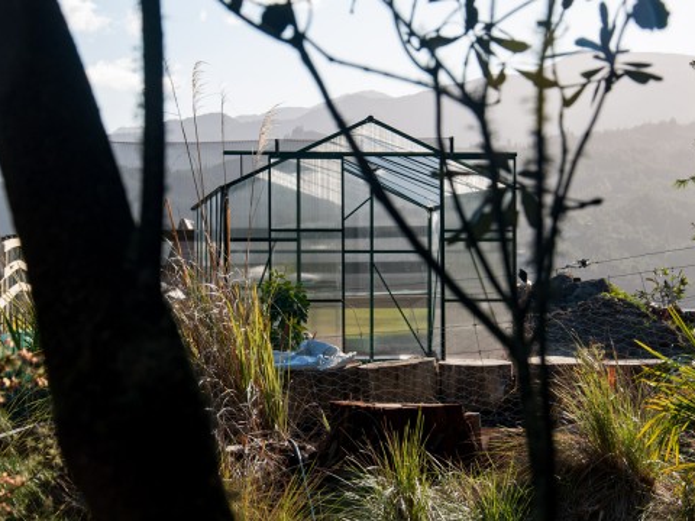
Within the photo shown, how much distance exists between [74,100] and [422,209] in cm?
1380

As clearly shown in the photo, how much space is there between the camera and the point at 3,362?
2415 mm

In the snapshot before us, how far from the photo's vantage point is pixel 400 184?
1452cm

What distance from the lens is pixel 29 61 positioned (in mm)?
1013

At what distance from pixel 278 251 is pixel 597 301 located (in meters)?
4.19

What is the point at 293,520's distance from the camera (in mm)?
4105

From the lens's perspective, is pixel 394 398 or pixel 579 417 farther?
pixel 394 398

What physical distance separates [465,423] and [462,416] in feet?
0.19

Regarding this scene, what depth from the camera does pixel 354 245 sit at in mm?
13969

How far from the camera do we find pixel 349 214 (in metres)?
13.8

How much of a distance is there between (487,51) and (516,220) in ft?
0.64

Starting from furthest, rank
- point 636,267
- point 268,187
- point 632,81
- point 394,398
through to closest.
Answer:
point 636,267, point 268,187, point 394,398, point 632,81

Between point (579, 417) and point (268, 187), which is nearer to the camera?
point (579, 417)

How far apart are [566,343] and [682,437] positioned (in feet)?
22.8

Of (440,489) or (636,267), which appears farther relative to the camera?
(636,267)

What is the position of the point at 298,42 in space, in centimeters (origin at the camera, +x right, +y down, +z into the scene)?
(-4, -18, 90)

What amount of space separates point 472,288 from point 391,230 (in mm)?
1297

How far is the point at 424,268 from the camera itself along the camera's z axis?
1428 centimetres

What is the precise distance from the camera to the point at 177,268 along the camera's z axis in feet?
19.0

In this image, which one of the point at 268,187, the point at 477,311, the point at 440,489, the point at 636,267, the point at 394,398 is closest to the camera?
the point at 477,311

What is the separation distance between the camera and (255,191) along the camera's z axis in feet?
43.6

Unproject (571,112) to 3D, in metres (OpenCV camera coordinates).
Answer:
(0.22, -0.15, 1.08)

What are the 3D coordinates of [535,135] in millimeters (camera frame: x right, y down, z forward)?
(134, -90, 790)
